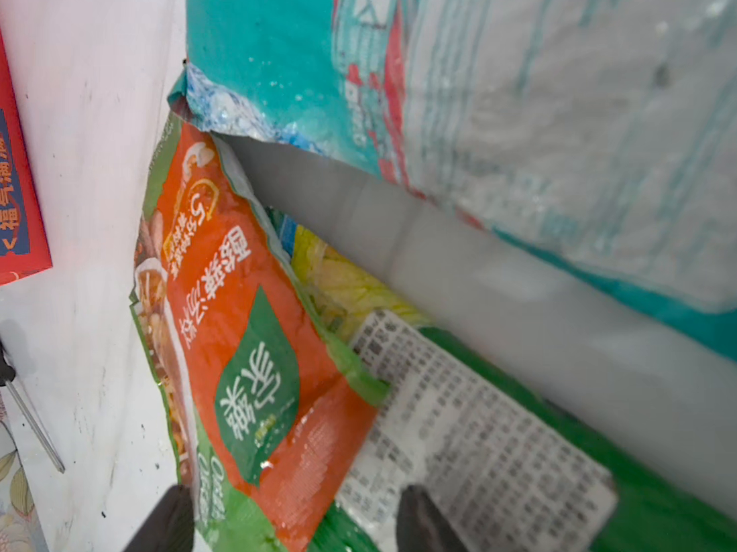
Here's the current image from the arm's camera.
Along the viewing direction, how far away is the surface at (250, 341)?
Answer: It's roughly 113mm from the lens.
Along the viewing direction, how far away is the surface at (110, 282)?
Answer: It's roughly 252mm from the lens.
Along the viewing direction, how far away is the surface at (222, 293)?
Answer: It's roughly 119mm from the lens.
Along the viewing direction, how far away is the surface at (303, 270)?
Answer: It's roughly 126mm from the lens.
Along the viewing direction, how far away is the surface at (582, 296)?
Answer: It's roughly 104mm from the lens.
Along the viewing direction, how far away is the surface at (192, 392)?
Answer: It's roughly 130mm from the lens.
